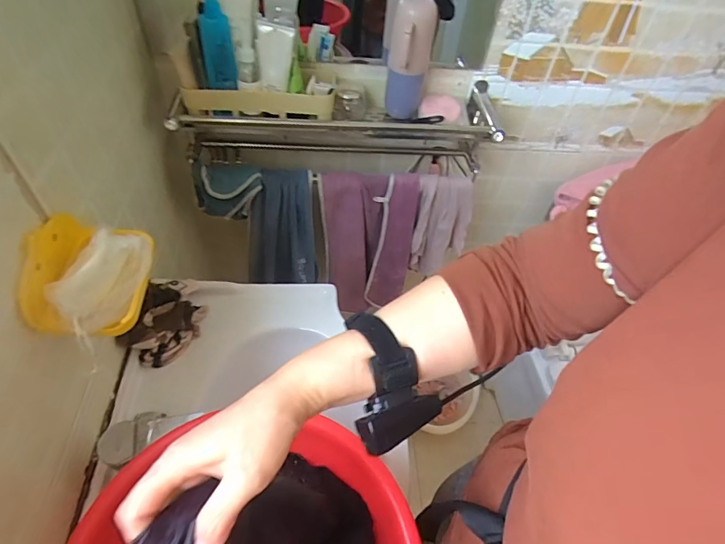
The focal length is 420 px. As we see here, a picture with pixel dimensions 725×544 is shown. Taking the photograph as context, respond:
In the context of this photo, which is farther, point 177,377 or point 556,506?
point 177,377

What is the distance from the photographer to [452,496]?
0.581 meters

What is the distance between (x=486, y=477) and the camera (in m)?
0.395

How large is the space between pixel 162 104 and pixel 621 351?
32.74 inches

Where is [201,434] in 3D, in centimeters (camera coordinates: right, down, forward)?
(-10.7, 10.8, 28.1)

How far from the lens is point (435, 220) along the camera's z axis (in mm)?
896

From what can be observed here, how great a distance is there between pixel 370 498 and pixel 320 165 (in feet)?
2.152

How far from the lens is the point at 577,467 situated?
0.253m

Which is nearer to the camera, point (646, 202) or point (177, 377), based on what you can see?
point (646, 202)

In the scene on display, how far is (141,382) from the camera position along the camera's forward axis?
0.628 meters

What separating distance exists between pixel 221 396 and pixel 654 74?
3.239 feet

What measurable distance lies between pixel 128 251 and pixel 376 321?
31.3 cm

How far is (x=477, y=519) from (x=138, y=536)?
25.3 centimetres

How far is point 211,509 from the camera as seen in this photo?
262mm

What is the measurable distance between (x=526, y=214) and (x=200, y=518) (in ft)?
3.213

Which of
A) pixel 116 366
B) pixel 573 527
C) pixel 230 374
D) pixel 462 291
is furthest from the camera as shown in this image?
pixel 230 374

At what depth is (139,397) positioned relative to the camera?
62.4 cm

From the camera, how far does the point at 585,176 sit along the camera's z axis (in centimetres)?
93.2

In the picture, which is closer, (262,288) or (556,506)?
(556,506)

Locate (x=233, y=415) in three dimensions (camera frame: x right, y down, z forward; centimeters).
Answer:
(-8.8, 9.8, 28.8)

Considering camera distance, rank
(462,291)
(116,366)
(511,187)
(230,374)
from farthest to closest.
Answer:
(511,187), (230,374), (116,366), (462,291)

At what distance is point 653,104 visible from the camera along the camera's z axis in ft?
2.801

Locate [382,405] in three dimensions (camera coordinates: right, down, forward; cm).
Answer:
(1.6, 10.8, 34.2)
